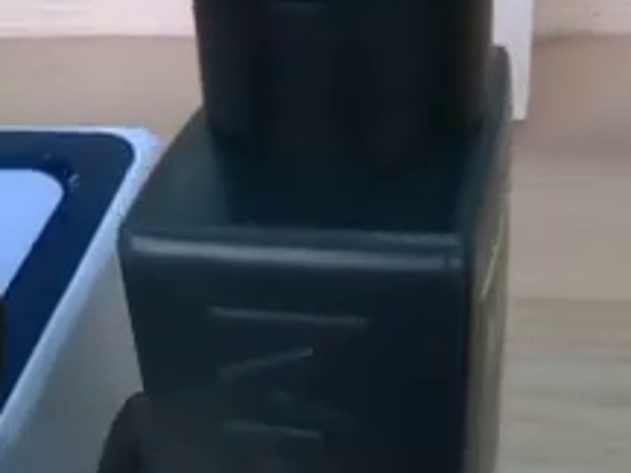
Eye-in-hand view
The depth of point (407, 375) is 3 inches.
The estimated depth of point (18, 328) from the camera is 6 inches.
The distance between the camera and point (97, 296) comes out to 6 inches.
Along the camera's viewing axis, point (293, 208) is 3 inches out.
Point (238, 129) has a depth from the camera of 4 inches.
Relative to the camera, point (588, 89) sits at a depth of 15 inches.
